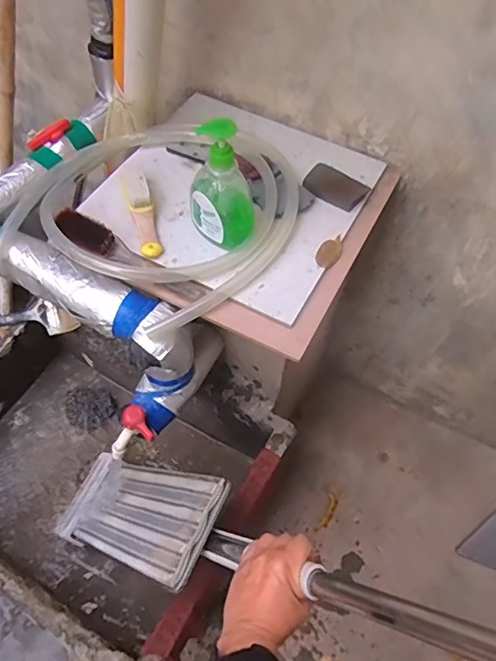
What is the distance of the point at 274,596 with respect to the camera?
0.494m

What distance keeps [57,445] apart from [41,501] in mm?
112

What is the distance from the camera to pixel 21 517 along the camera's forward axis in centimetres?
98.3

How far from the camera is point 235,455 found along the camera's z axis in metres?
1.074

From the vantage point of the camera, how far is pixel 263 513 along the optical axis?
1207 mm

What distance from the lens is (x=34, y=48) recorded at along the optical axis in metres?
1.011

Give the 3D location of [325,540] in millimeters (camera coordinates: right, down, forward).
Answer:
(177, 478, 1192)

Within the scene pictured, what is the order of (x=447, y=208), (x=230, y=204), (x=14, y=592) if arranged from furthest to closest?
(x=447, y=208) → (x=14, y=592) → (x=230, y=204)

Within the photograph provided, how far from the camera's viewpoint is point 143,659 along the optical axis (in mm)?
709

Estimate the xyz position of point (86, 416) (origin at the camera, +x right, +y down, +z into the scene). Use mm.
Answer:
(-337, 180, 1091)

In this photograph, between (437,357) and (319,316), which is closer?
(319,316)

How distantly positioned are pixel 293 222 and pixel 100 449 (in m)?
0.633

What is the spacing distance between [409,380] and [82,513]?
30.52 inches

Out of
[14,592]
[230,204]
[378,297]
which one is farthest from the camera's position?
[378,297]

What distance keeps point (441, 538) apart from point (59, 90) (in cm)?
127.4

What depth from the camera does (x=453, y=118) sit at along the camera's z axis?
72.8cm

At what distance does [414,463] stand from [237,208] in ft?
2.948

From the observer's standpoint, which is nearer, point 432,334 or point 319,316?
point 319,316

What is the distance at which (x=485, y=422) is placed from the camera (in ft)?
4.091

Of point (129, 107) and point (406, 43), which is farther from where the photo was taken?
point (129, 107)

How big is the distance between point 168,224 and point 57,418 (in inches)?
22.09

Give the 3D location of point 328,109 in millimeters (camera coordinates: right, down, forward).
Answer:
(125, -342, 813)

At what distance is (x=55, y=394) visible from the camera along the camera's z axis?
1.121 metres
